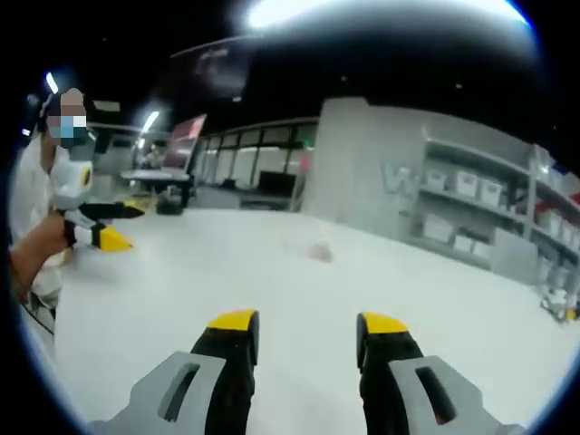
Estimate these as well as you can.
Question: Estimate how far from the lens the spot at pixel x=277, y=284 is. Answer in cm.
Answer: about 29.4 cm

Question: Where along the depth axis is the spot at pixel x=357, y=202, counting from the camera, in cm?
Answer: about 277.0 cm

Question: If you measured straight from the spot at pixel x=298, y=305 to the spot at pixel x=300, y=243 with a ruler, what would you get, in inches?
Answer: about 12.8 in

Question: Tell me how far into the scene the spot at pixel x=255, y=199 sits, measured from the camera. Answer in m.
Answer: about 2.537 m

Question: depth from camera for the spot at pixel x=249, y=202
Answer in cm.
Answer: about 247.1 cm

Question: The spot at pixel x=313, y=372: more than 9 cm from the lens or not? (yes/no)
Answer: yes

